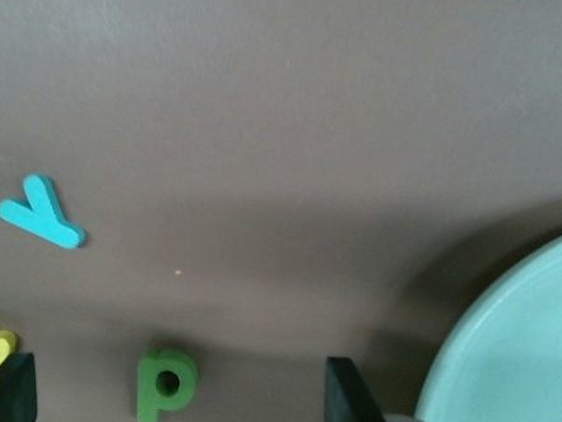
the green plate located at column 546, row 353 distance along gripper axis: 2.8 centimetres
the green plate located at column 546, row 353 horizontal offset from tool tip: right: 14.2 centimetres
